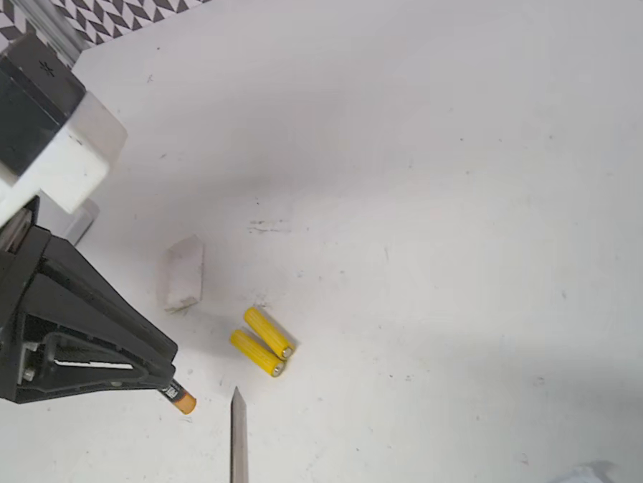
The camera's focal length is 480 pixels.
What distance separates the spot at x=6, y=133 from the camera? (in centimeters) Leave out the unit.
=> 14.8
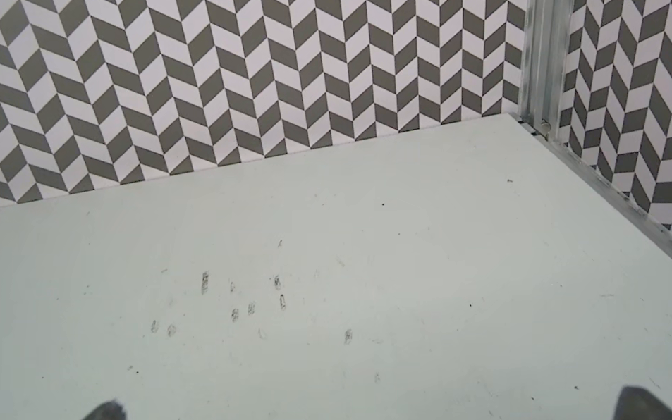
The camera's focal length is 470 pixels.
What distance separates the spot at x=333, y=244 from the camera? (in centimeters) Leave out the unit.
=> 36.0
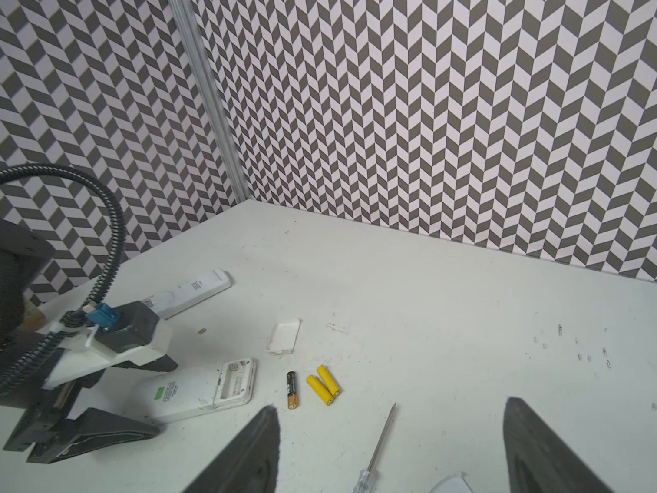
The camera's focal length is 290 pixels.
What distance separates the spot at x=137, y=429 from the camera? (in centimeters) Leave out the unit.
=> 33.6
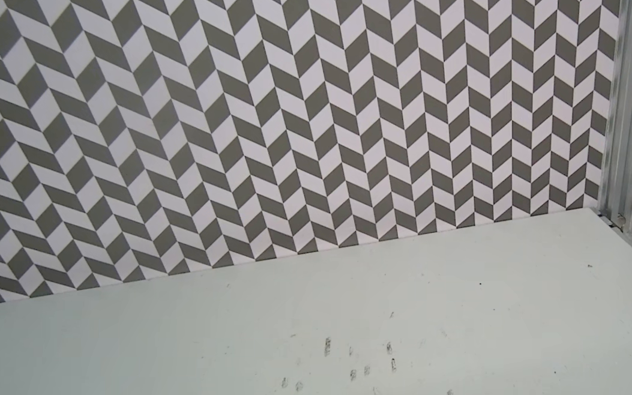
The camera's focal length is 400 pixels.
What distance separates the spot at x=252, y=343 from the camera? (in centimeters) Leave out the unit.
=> 36.6
